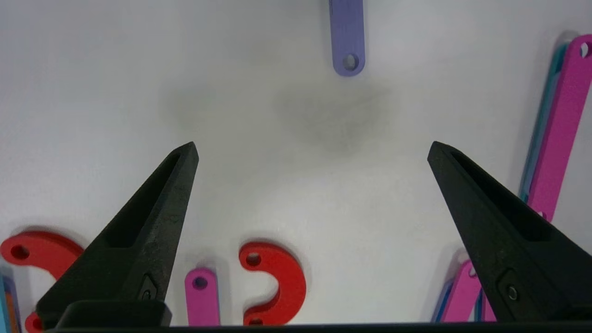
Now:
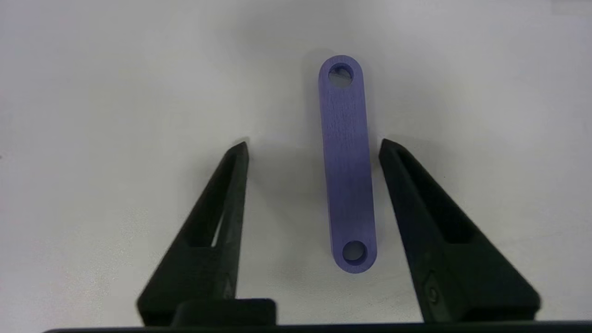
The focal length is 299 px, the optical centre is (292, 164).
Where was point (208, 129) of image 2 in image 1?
out of view
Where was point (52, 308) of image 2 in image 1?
[126, 118]
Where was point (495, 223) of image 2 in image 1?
[426, 48]
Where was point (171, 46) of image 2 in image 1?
out of view
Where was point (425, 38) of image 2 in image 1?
out of view
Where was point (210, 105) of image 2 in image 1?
out of view
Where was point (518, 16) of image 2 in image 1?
out of view
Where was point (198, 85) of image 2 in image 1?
out of view
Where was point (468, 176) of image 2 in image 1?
[412, 16]
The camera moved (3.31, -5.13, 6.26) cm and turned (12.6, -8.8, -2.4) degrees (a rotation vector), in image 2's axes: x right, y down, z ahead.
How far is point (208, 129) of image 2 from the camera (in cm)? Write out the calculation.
In image 1: out of view, so can't triangulate
Depth ≈ 12.3 cm
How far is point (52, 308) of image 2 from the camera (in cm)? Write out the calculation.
In image 1: (126, 118)
Lens distortion: small
Without the rotation = (126, 118) rotated by (-12.6, 8.8, 2.4) degrees = (184, 180)
Parallax in x = 184 - 52 = 132 px
Pixels from centre = 184 - 292 = -108 px
Depth = (focal length · move right - pixels from centre · move ahead) / parallax = (299 · 3.31 - (-108) · 6.26) / 132 = (989.69 - (-676.08)) / 132 = 1665.77 / 132 = 12.6 cm
